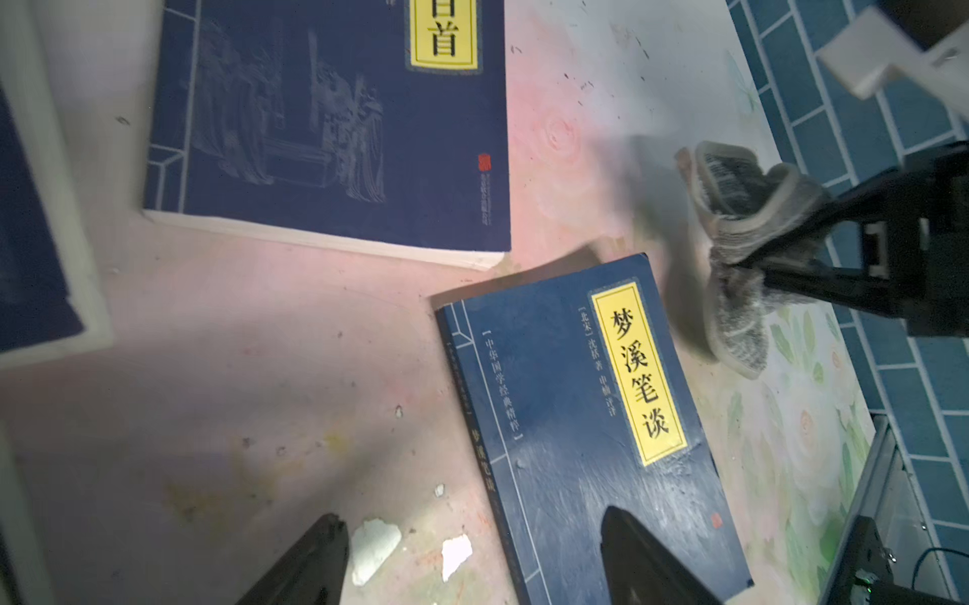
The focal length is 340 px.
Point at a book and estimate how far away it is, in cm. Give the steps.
Location: (331, 120)
Edges: (151, 134), (506, 134)
Size in pixels = 506 - 151 = 355 px
Actual size ~ 13.2 cm
Distance from the camera = focal length * actual size / size in pixels = 340 * 13.2 / 355 = 12.6 cm
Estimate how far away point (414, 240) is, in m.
0.141
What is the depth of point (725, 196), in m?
0.202
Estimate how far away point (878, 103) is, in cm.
40.6
